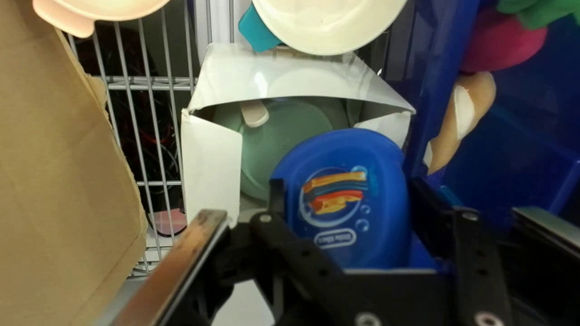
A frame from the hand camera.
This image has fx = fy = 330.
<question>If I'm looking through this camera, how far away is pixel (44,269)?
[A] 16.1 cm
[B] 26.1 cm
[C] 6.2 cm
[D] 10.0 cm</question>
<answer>B</answer>
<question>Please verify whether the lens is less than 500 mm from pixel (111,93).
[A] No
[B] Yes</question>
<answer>B</answer>
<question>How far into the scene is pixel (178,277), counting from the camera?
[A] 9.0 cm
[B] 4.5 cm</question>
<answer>A</answer>
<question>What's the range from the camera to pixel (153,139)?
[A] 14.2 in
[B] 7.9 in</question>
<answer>A</answer>
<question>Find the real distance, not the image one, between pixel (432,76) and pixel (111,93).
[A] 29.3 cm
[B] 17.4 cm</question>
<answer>A</answer>
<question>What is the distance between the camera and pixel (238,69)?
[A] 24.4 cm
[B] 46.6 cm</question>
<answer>A</answer>
